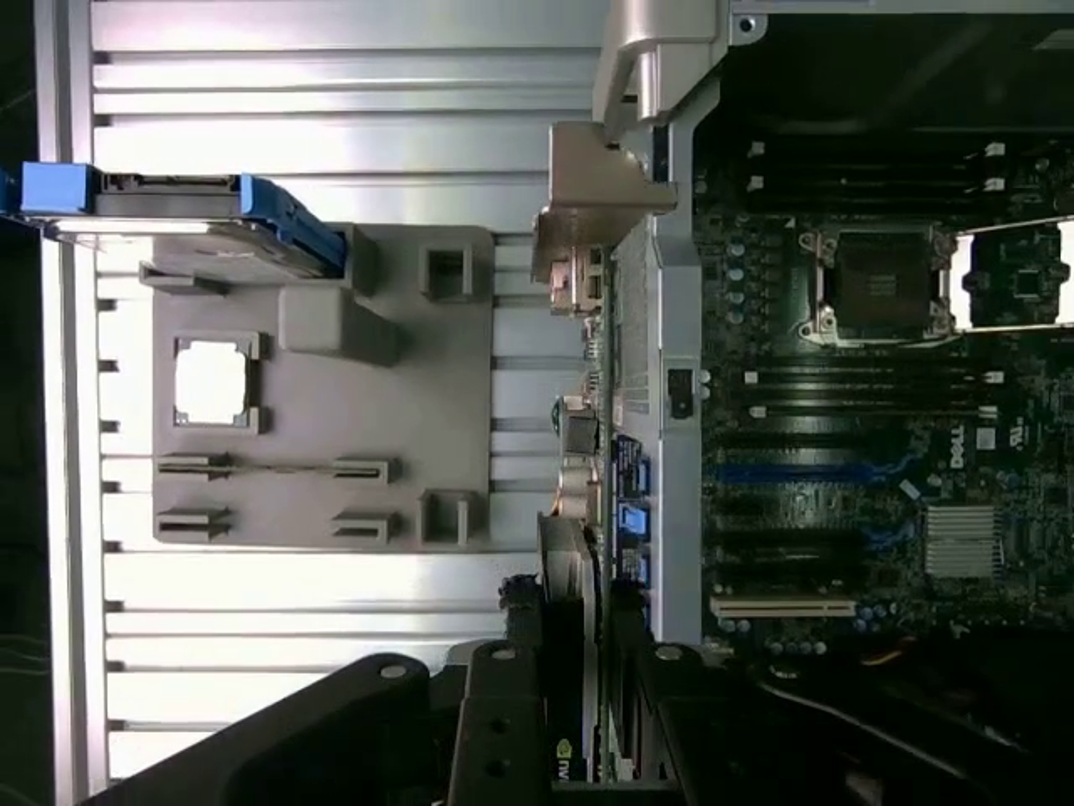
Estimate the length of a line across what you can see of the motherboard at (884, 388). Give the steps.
Physical size ~ 30.8 cm
Opposite edges: (882, 136), (887, 633)
Size in the image = sqrt((887 - 882)**2 + (633 - 136)**2) = 497 px
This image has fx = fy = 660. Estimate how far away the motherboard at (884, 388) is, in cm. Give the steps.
Distance = focal length * physical size / size in the image = 660 * 30.8 / 497 = 40.9 cm
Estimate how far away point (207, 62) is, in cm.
42.8
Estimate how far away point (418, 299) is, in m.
0.42
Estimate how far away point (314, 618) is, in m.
0.43
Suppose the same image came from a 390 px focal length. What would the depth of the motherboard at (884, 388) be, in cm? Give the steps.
Distance = focal length * physical size / size in the image = 390 * 30.8 / 497 = 24.2 cm
